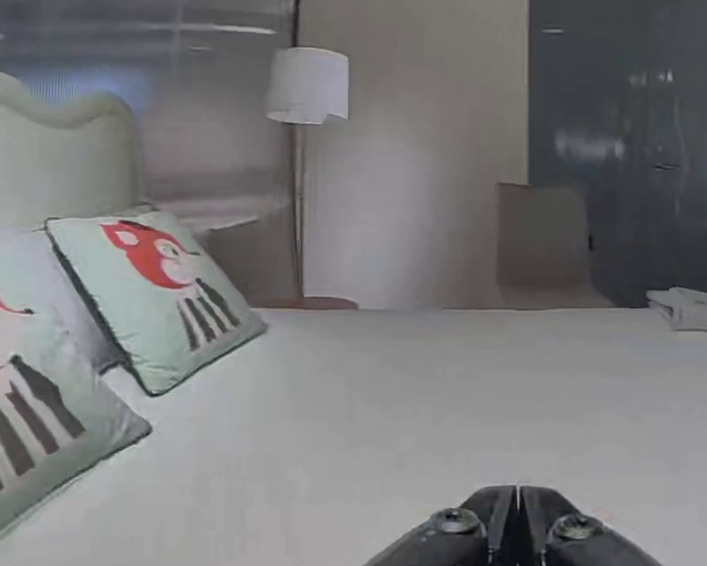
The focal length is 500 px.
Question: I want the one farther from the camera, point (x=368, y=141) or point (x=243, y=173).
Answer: For point (x=368, y=141) versus point (x=243, y=173), the deeper object is point (x=368, y=141).

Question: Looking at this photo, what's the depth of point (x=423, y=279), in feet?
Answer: The camera is separated from point (x=423, y=279) by 9.5 feet.

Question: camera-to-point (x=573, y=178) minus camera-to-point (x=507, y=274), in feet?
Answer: In this image, point (x=573, y=178) is behind point (x=507, y=274) by roughly 2.3 feet.

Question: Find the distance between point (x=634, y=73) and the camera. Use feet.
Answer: The distance from the camera to point (x=634, y=73) is 7.9 feet.

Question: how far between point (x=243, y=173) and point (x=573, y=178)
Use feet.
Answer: Straight-line distance, point (x=243, y=173) to point (x=573, y=178): 5.9 feet.

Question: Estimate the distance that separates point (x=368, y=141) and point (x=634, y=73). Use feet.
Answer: A string stretched from point (x=368, y=141) to point (x=634, y=73) would measure 5.3 feet.

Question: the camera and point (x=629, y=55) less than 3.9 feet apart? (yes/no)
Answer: No.

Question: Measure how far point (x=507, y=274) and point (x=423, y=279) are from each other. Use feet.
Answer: distance from point (x=507, y=274) to point (x=423, y=279) is roughly 3.3 feet

